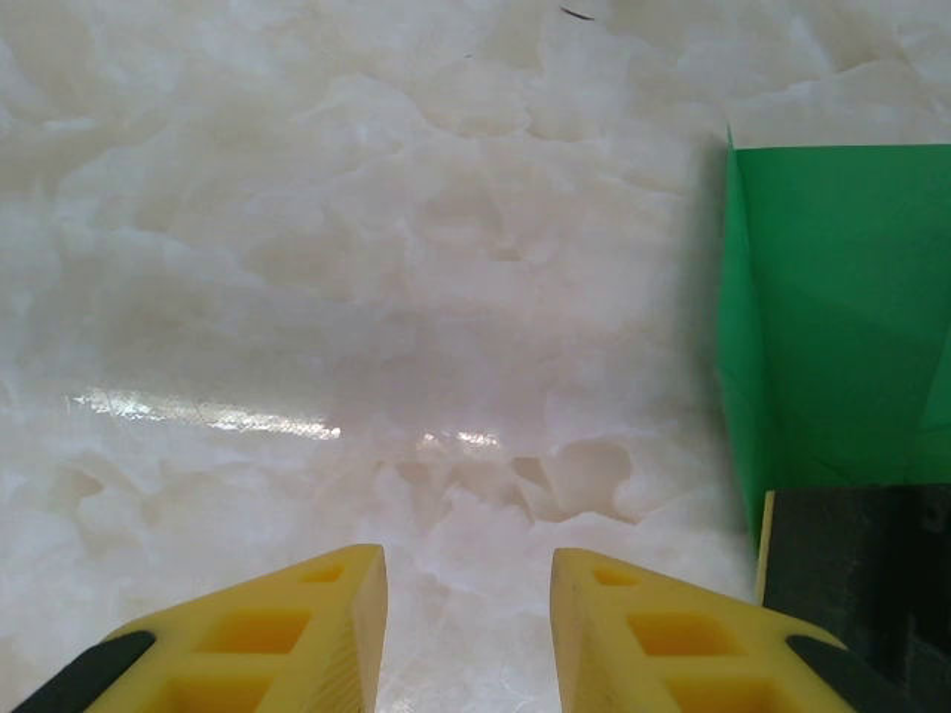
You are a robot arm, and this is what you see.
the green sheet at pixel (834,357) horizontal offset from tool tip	126 mm to the right.
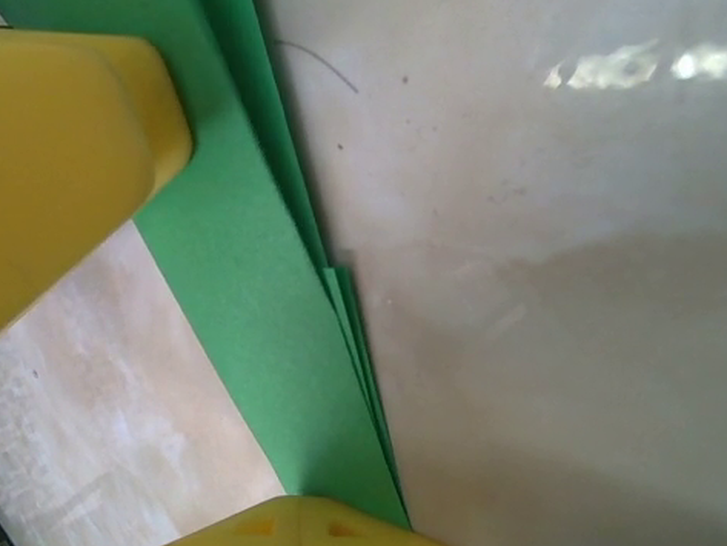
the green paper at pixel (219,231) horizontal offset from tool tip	12 mm to the left.
